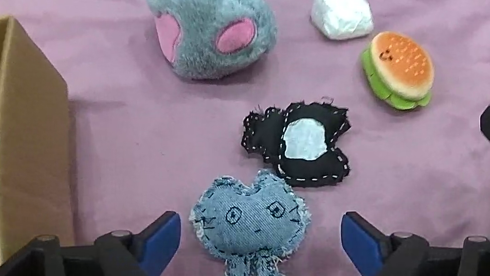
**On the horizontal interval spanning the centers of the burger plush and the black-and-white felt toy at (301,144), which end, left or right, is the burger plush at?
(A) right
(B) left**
A

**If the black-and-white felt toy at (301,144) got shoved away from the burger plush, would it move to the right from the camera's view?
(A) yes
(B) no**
B

